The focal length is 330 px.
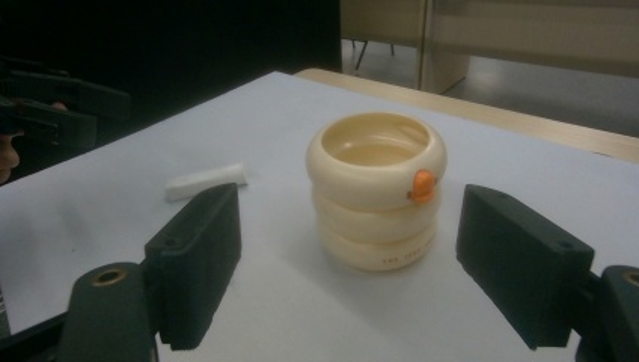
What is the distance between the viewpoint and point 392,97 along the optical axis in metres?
0.57

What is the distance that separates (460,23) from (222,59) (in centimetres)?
139.6

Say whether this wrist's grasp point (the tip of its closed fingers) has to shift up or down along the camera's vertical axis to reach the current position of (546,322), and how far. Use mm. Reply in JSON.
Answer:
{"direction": "down", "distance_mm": 24}

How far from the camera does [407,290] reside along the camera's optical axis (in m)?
0.25

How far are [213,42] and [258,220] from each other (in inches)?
16.99

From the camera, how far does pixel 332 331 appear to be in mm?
232

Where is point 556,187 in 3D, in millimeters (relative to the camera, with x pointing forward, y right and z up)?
(323, 236, -7)

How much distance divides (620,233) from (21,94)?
504mm

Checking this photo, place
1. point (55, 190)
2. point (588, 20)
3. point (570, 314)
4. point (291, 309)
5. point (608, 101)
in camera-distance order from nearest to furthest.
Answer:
point (570, 314) → point (291, 309) → point (55, 190) → point (588, 20) → point (608, 101)

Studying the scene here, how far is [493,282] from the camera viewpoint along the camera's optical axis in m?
0.08

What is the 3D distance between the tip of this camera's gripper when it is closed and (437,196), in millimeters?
149

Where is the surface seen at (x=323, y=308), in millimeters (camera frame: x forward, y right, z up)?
(247, 3, -96)

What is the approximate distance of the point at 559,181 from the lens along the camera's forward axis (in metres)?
0.33

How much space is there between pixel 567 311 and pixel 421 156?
6.02 inches

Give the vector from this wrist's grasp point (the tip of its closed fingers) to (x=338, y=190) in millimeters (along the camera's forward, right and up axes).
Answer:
(108, 4, 0)

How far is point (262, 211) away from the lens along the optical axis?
34.0 centimetres

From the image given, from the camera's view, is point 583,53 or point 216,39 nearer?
point 216,39

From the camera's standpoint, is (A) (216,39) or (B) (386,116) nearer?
(B) (386,116)

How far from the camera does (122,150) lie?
1.574 feet

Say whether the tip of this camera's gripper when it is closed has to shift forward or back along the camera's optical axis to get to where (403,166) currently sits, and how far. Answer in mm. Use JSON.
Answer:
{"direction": "forward", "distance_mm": 97}

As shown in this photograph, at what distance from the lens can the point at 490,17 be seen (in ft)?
4.91

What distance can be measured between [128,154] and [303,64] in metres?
0.47

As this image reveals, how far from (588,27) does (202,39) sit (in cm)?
152.2

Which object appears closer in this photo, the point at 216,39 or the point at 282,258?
the point at 282,258

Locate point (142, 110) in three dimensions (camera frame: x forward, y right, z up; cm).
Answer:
(55.3, -29.9, 11.8)

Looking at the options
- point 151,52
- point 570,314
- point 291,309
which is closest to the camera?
point 570,314

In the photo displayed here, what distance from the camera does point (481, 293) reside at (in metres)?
0.24
